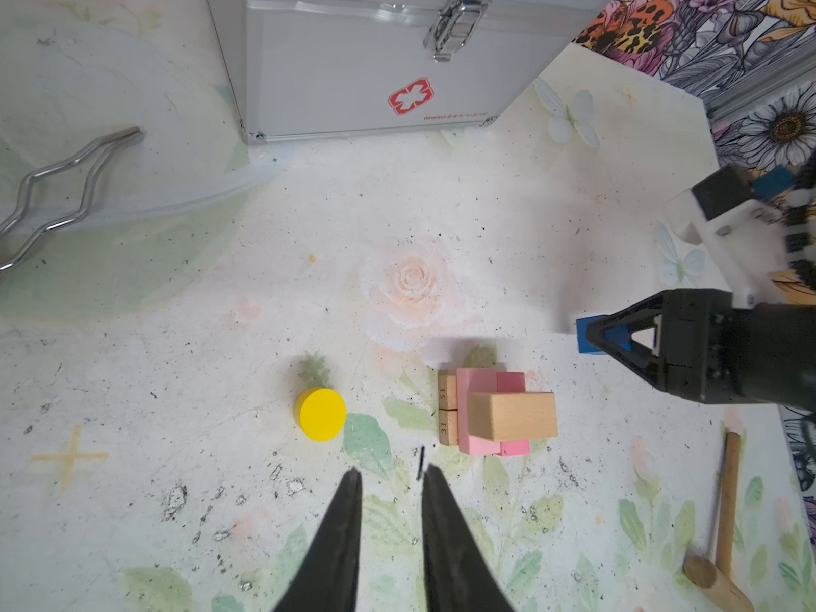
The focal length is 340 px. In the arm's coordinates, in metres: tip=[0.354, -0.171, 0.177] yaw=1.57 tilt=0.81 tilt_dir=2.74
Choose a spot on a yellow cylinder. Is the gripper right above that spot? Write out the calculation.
Yellow cylinder: at (320, 406)
Spot straight below the gripper: (309, 438)
Error right in the picture ~ 0.005 m
Error up in the picture ~ 0.018 m
Picture right, in the arm's axes = (cos(yaw), sin(yaw)) = (cos(1.57), sin(1.57)) = (0.001, 1.000)
Picture up, in the arm's axes = (-sin(yaw), cos(yaw)) = (-1.000, 0.001)
Move = error right * picture right + error up * picture up = 0.005 * (0.001, 1.000) + 0.018 * (-1.000, 0.001) = (-0.018, 0.005) m
Goal = tip + move = (0.354, -0.171) + (-0.018, 0.005) = (0.336, -0.166) m
Length of the move = sqrt((-0.018)**2 + 0.005**2) = 0.019 m
Lined up (within 0.02 m)? 0.019 < 0.02, so yes
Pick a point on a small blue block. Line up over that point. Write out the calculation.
Small blue block: at (618, 334)
Spot straight below the gripper: (309, 438)
Error right in the picture ~ 0.253 m
Error up in the picture ~ 0.069 m
Picture right, in the arm's axes = (cos(yaw), sin(yaw)) = (cos(1.57), sin(1.57)) = (0.001, 1.000)
Picture up, in the arm's axes = (-sin(yaw), cos(yaw)) = (-1.000, 0.001)
Move = error right * picture right + error up * picture up = 0.253 * (0.001, 1.000) + 0.069 * (-1.000, 0.001) = (-0.069, 0.253) m
Goal = tip + move = (0.354, -0.171) + (-0.069, 0.253) = (0.285, 0.082) m
Length of the move = sqrt((-0.069)**2 + 0.253**2) = 0.262 m
Lined up to begin with (within 0.02 m)? 0.262 >= 0.02, so no
